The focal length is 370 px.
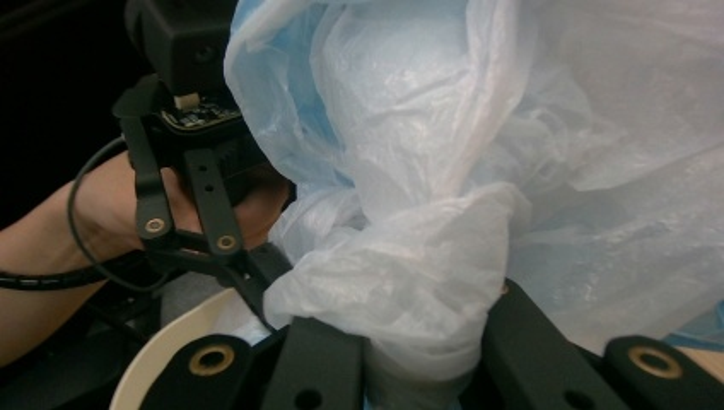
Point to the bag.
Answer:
[410, 257]

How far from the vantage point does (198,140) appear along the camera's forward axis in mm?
141

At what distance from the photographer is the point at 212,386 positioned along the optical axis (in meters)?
0.053

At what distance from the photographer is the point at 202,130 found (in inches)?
5.57

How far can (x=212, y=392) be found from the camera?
5.3 cm
